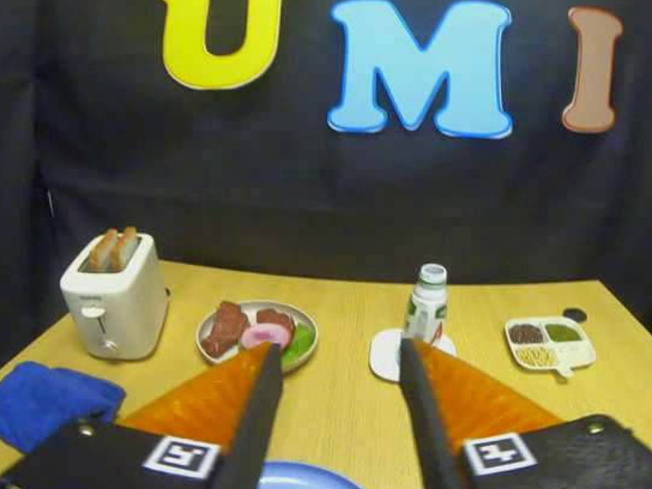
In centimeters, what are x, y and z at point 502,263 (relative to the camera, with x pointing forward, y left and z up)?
(80.5, -38.6, -5.6)

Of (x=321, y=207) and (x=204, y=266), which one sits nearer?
(x=321, y=207)

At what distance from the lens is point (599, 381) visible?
0.484 m

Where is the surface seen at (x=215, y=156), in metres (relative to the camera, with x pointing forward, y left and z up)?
(0.792, 0.238, 0.209)

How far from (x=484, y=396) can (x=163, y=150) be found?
0.862 m

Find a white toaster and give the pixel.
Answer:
[115,296]

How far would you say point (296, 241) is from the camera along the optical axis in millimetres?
853

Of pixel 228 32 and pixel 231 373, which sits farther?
pixel 228 32

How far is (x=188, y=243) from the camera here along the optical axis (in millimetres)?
903

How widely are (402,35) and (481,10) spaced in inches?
6.78

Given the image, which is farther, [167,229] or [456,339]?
[167,229]

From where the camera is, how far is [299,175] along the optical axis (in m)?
0.785

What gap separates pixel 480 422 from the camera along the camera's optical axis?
8.9cm

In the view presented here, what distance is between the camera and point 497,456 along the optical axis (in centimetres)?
6.8

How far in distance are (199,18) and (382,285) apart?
780 millimetres

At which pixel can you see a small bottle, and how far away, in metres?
(426, 306), 0.522 metres

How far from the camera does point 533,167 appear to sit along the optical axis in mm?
700

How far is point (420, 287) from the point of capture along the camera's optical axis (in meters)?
0.528

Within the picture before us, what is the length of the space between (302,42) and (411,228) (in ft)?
1.589

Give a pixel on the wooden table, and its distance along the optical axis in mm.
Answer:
[337, 418], 496 mm

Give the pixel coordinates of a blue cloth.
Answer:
[47,402]
